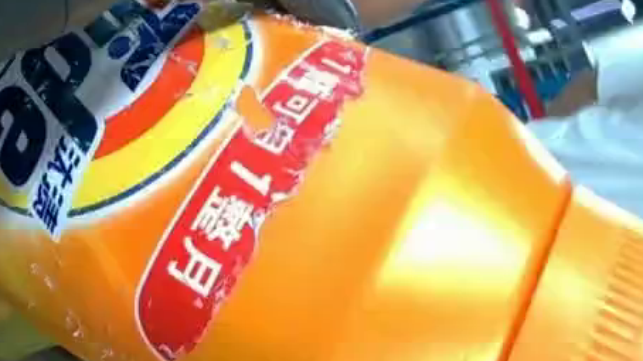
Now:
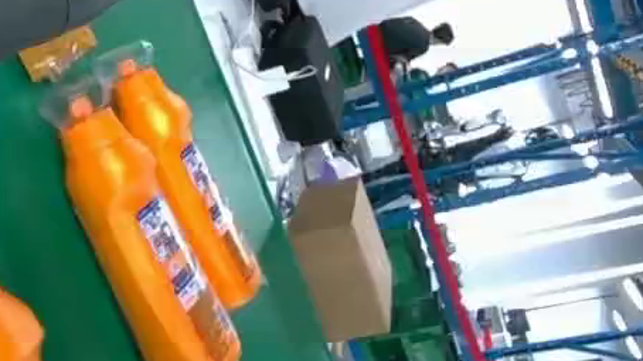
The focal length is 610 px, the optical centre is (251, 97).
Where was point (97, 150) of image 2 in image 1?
out of view
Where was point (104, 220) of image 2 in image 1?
out of view
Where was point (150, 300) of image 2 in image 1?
out of view
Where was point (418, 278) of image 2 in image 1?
out of view
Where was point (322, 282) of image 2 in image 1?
out of view
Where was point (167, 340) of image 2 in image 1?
out of view
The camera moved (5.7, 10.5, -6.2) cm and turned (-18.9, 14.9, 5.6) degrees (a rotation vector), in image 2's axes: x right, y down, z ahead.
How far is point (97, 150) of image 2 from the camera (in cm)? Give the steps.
In image 1: out of view, so can't triangulate
Estimated depth ≈ 47.4 cm
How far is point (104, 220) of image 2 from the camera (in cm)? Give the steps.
In image 1: out of view, so can't triangulate
Estimated depth ≈ 47.0 cm
